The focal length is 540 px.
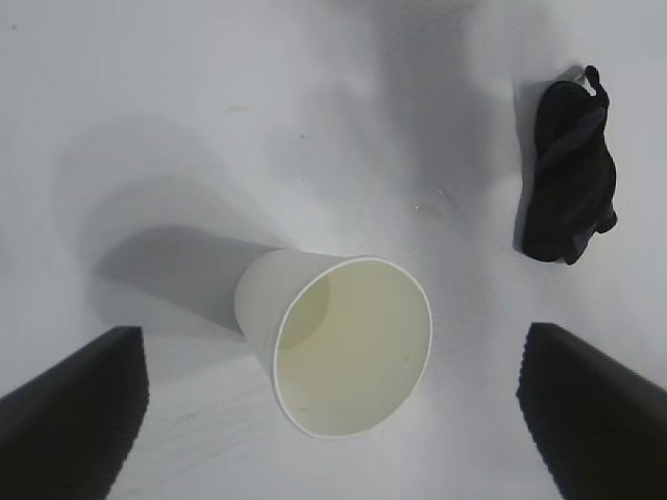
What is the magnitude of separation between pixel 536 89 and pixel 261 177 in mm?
184

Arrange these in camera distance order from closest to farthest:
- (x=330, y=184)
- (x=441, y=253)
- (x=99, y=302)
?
(x=99, y=302) < (x=330, y=184) < (x=441, y=253)

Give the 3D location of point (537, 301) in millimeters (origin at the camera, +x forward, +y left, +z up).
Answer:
(355, -129, -43)

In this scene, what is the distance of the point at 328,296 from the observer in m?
0.273

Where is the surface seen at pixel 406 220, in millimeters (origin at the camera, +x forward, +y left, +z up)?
(296, -37, 9)

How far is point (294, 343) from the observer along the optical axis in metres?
0.271

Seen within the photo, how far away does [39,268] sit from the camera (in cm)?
21.3

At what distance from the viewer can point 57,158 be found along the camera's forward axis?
0.694ft

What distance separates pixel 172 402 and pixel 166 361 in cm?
2.0

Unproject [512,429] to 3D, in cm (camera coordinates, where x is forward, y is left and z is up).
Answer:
(35.9, -11.4, -12.8)

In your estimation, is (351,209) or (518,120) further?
(518,120)

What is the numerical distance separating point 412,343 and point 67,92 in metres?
0.170

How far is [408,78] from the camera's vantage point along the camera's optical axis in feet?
0.933

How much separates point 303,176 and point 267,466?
14.7cm

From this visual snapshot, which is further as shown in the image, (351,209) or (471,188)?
(471,188)

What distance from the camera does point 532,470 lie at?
1.228ft

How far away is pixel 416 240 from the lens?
11.86 inches

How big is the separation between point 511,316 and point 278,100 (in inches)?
7.94

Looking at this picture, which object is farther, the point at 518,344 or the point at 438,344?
the point at 518,344

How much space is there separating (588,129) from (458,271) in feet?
0.385

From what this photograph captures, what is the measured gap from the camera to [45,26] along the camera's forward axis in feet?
0.669

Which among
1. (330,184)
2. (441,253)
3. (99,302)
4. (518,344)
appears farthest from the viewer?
(518,344)

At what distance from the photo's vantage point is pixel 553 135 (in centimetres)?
32.7
